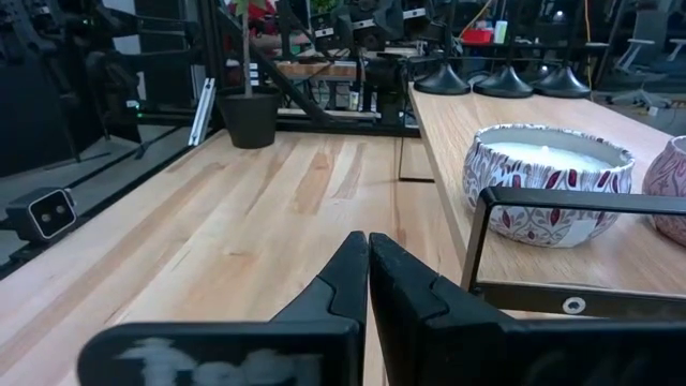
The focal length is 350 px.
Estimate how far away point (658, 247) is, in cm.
13.7
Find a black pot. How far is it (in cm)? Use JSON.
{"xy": [249, 113], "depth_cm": 61.1}
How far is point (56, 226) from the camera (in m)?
0.379
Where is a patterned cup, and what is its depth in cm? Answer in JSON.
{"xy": [555, 228], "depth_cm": 12.7}
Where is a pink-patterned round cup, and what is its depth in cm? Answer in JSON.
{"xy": [666, 175], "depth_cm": 14.0}
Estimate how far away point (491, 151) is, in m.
0.138
